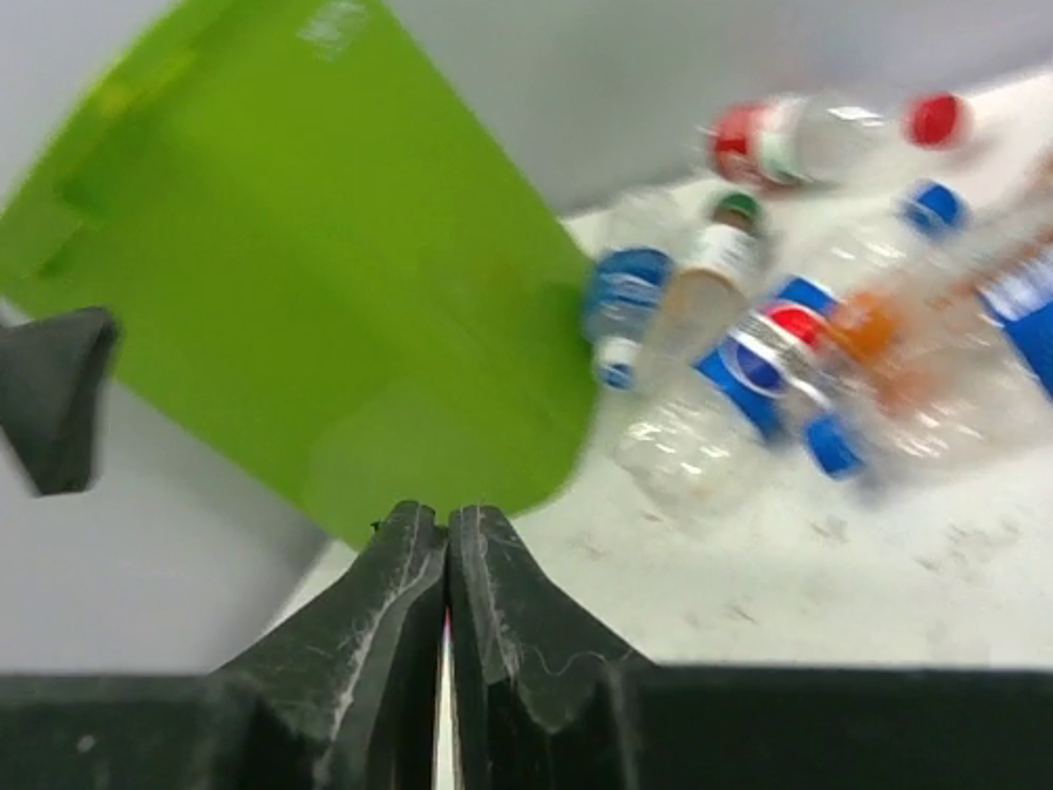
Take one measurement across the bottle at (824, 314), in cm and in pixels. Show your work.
True size: about 23.2 cm
Opposite edges: (647, 492), (949, 190)
Size in pixels = sqrt((949 - 647)^2 + (492 - 190)^2) = 427 px
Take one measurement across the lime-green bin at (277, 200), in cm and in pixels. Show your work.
True size: about 37.3 cm
Opposite edges: (108, 76), (585, 427)
Size in pixels = sqrt((585 - 108)^2 + (427 - 76)^2) = 592 px
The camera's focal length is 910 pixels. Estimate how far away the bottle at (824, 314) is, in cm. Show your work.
Depth = focal length * true size / size in pixels = 910 * 23.2 / 427 = 49.4 cm
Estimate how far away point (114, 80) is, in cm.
45.2
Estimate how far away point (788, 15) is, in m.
0.640
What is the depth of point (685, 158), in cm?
80.8
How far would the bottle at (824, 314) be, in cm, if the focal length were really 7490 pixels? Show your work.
Depth = focal length * true size / size in pixels = 7490 * 23.2 / 427 = 407.0 cm
